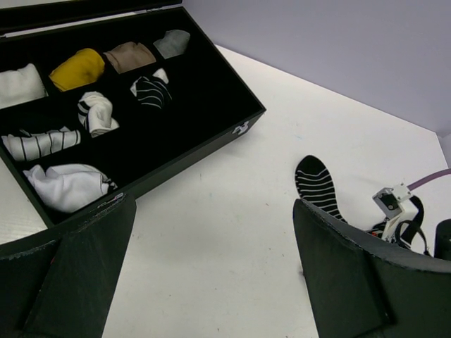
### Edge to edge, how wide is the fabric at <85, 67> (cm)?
4 cm

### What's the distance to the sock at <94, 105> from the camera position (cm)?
38 cm

